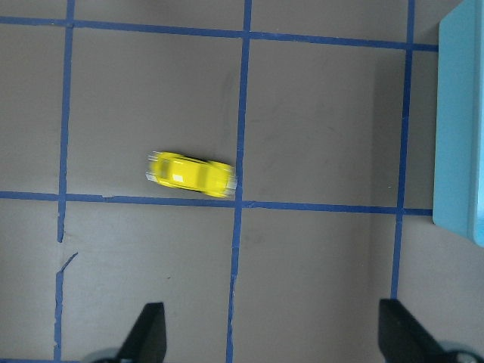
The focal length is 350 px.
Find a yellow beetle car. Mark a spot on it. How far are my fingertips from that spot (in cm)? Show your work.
Where the fingertips would meet: pixel (269, 308), depth ≈ 16.0 cm
Yellow beetle car: pixel (210, 178), depth ≈ 48.0 cm
Ahead = object depth − fingertip depth = 48.0 − 16.0 = 32.0 cm
Right of the fingertips ≈ -5.7 cm
Down from the fingertips ≈ -6.2 cm
Distance = √(ahead² + right² + down²) = √(32.0² + (-5.7)² + (-6.2)²) = 33.1 cm
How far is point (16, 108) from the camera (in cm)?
48.1
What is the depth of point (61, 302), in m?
0.496
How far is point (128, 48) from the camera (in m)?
0.485
